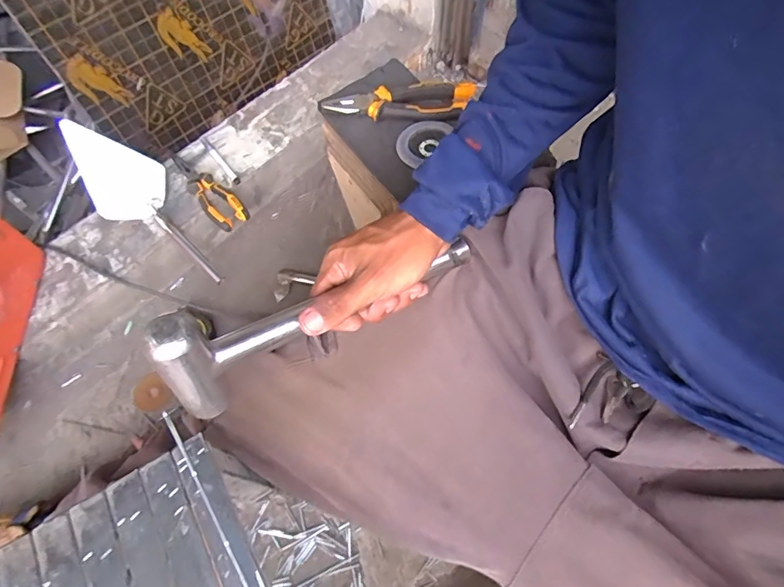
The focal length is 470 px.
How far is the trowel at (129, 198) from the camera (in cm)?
78.3
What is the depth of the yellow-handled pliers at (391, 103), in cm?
61.3
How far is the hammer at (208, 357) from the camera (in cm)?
38.0
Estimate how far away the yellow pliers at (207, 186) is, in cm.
82.5
